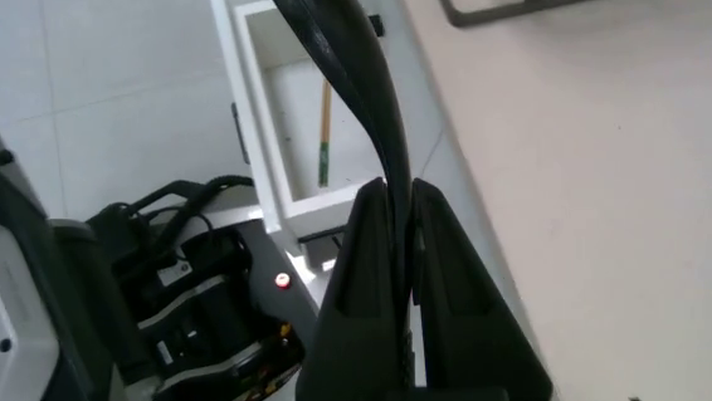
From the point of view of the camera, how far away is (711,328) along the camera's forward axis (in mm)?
208

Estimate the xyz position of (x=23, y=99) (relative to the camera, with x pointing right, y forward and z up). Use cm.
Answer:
(-91.1, 114.2, 27.6)

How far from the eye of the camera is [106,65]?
3.764 ft

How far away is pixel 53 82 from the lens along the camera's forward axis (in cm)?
114.8

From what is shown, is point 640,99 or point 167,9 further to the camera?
point 167,9

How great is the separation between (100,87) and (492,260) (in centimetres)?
123.9

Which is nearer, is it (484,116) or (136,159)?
(484,116)

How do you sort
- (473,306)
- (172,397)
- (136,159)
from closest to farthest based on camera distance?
(473,306) < (172,397) < (136,159)

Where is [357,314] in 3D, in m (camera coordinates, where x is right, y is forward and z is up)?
(0.000, 0.079, -0.022)

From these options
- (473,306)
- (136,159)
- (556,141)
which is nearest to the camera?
(473,306)

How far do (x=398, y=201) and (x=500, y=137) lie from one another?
0.158 metres

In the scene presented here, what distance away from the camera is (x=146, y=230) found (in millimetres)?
744

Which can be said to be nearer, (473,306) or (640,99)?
(473,306)

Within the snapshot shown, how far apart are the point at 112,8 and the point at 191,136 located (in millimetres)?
489

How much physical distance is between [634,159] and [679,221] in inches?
1.68

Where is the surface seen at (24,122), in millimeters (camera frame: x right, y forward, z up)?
(-894, 1124, 210)

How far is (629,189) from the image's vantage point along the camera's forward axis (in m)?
0.228

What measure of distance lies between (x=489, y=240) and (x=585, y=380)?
0.277 feet

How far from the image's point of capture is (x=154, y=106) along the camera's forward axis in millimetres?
1105

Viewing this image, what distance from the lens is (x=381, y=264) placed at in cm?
8.9

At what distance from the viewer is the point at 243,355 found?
0.757 metres

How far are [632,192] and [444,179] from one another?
0.405ft

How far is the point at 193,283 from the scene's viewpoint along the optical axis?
0.787 meters
